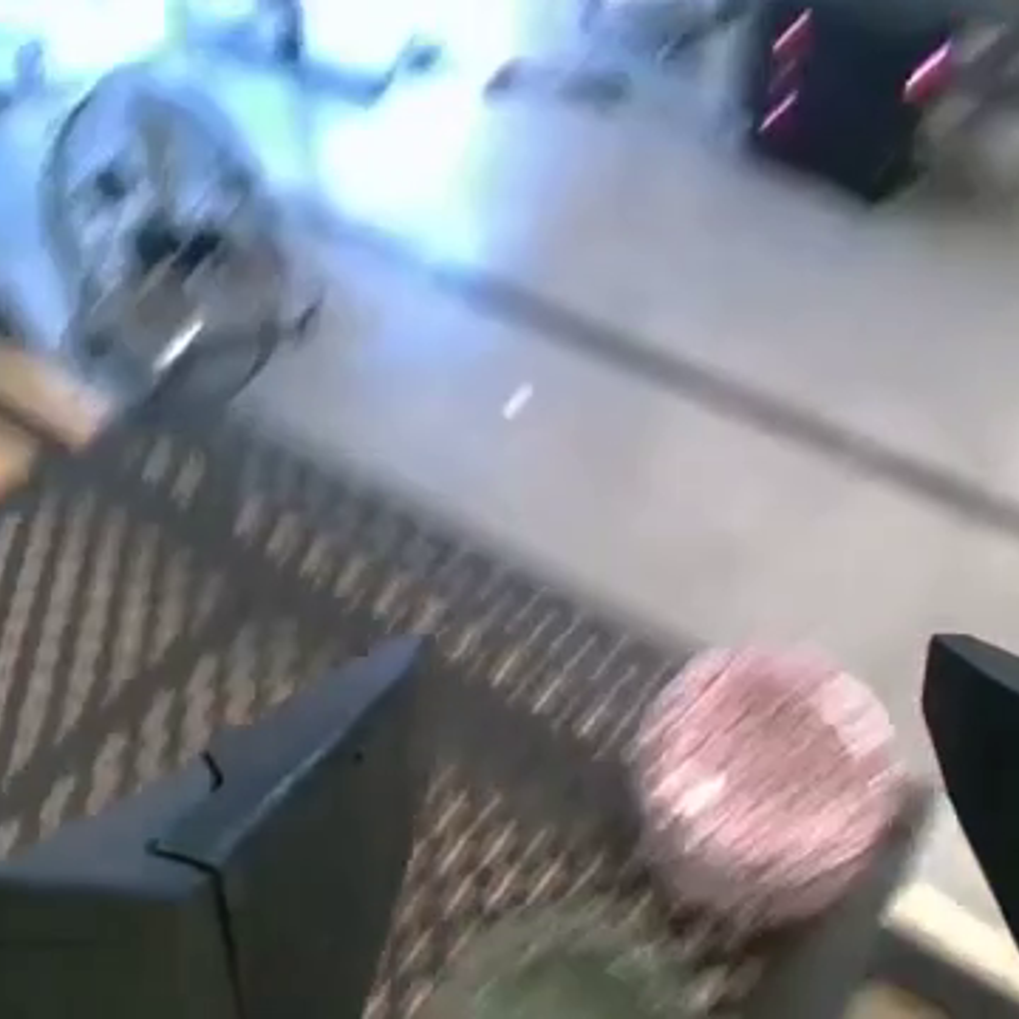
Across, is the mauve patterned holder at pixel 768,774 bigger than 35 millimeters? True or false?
True.
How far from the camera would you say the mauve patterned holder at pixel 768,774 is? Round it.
22 centimeters.
